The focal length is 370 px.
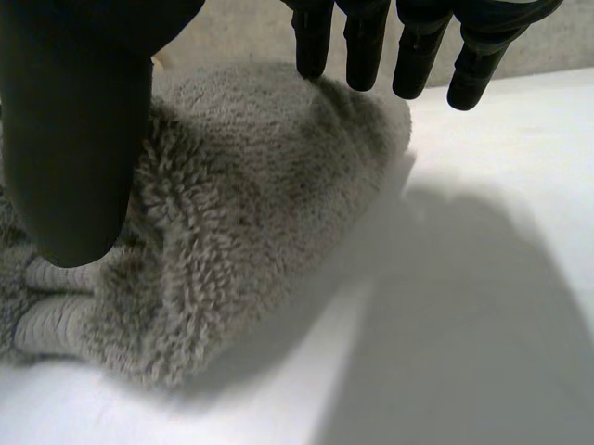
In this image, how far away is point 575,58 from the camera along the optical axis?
0.508 m

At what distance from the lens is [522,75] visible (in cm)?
53.8

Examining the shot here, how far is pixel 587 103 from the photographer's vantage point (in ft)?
1.008

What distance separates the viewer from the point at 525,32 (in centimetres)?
51.7

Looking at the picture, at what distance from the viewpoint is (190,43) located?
71.5cm

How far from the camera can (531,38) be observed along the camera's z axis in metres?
0.517

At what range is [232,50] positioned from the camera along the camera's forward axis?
0.690 meters

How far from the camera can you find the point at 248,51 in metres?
0.680
